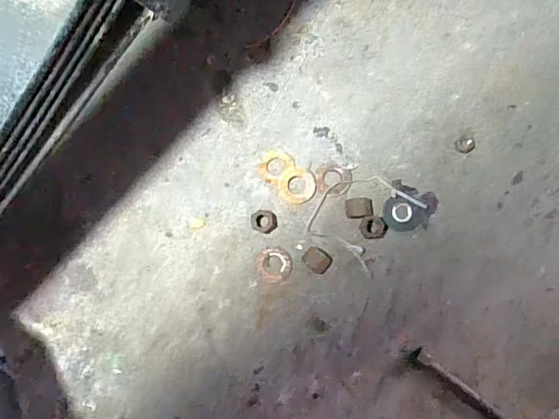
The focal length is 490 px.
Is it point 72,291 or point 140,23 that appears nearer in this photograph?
point 140,23

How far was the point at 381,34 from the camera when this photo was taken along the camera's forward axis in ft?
1.488

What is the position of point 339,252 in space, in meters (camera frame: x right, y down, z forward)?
(0.054, 0.038, 0.434)

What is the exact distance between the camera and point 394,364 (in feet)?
1.382

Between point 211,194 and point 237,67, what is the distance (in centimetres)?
12.4

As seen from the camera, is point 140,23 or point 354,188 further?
point 354,188

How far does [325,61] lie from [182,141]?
154 mm

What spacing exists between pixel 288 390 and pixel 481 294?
0.188m

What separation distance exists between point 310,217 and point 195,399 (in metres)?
0.191

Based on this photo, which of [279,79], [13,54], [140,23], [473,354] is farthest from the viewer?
[279,79]

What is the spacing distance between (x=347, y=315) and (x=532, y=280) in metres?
0.161

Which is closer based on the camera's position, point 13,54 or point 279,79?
point 13,54

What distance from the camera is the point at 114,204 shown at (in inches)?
18.19

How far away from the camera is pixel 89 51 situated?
255mm

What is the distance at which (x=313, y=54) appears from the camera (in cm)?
45.6

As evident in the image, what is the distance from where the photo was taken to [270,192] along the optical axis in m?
0.446

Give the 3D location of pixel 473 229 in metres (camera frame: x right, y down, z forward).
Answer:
(0.170, 0.018, 0.427)

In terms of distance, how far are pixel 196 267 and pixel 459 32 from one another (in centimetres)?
32.2

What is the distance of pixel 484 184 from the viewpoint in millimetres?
431

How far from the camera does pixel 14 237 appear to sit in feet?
1.521

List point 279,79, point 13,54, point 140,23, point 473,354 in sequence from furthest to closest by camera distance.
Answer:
point 279,79 → point 473,354 → point 140,23 → point 13,54

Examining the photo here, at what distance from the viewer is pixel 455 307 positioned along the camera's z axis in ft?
1.385

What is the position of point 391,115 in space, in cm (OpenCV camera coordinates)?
(10.4, -8.7, 44.7)
